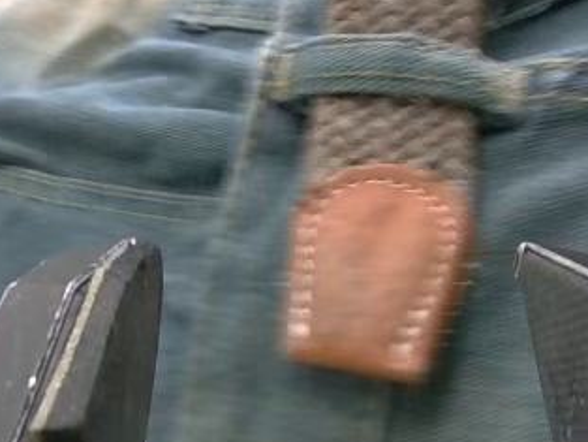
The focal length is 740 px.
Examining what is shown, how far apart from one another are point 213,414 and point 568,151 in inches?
4.00

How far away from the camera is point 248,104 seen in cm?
20.5

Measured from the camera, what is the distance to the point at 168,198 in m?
0.207

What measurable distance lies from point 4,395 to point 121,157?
162 mm

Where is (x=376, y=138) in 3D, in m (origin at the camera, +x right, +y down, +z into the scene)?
(0.019, -0.019, 0.176)

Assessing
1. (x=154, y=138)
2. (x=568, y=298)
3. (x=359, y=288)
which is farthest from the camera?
(x=154, y=138)

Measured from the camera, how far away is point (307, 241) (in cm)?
16.7

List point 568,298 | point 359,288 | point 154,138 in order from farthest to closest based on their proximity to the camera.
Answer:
point 154,138
point 359,288
point 568,298

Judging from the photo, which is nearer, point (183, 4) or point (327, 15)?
point (327, 15)

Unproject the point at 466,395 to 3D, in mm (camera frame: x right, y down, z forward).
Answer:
(35, 36, 152)

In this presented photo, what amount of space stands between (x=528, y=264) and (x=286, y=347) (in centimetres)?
8.6

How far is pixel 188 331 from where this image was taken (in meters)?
0.183

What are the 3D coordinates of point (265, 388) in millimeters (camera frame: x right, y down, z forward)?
(-7, 39, 171)

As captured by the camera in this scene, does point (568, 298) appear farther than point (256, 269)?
No

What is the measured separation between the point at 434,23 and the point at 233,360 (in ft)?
0.320

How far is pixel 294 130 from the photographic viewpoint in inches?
7.63

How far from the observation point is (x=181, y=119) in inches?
8.66

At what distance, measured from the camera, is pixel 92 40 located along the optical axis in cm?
27.2

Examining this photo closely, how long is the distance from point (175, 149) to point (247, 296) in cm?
5.3

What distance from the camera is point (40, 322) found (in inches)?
2.73

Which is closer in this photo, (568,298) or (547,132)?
(568,298)

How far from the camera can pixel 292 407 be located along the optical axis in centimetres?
16.7
